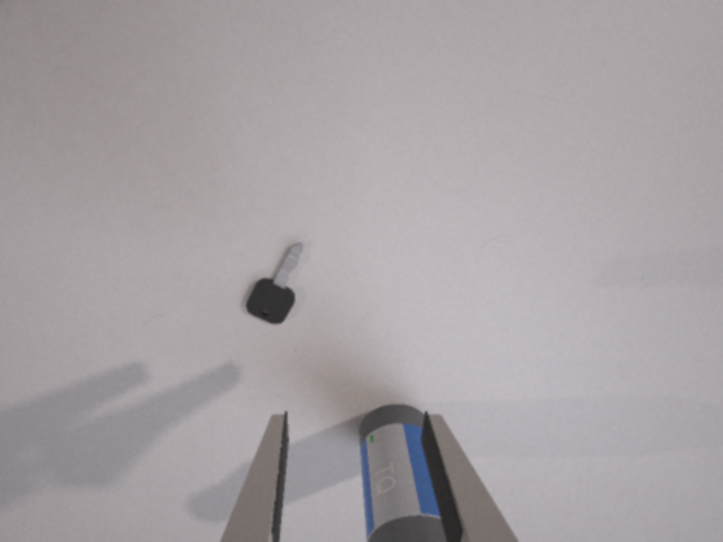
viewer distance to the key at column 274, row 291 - 19.5 centimetres
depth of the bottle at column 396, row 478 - 19.1 centimetres
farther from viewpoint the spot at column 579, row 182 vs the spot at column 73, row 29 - the spot at column 579, row 182
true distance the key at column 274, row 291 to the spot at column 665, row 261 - 18.7 centimetres
